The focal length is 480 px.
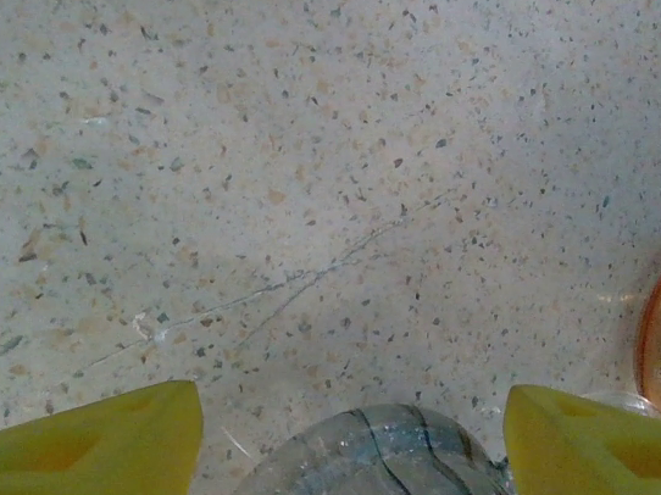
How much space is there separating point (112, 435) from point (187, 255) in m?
0.06

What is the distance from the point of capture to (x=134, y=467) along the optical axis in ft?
0.23

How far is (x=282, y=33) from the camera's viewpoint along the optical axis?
13.1 centimetres

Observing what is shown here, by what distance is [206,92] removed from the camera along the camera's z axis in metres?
0.12

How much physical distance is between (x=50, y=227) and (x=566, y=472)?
115mm

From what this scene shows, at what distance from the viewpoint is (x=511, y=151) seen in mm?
174

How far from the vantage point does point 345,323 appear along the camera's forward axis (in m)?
0.15

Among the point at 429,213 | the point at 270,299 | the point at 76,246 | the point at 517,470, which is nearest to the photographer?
the point at 517,470

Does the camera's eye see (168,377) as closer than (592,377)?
Yes

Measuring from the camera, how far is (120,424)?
2.87 inches

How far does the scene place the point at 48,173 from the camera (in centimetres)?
11.0

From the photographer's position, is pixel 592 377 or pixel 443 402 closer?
pixel 443 402

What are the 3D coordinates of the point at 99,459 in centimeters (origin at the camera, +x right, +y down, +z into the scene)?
(-3.0, 2.8, 6.4)

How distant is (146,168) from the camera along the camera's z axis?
0.12 meters

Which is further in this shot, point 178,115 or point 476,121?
point 476,121

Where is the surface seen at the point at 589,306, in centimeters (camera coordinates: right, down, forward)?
(11.4, 2.6, 20.4)

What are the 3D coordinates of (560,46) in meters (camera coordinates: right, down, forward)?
(0.091, -0.079, 0.181)

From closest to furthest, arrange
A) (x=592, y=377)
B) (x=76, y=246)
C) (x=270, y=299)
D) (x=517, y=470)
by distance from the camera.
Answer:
(x=517, y=470) → (x=76, y=246) → (x=270, y=299) → (x=592, y=377)

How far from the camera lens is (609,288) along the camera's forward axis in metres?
0.21

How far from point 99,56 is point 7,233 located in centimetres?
4.6

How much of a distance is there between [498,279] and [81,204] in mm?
140

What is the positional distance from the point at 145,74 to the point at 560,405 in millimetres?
115

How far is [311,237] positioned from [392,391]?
0.200 feet
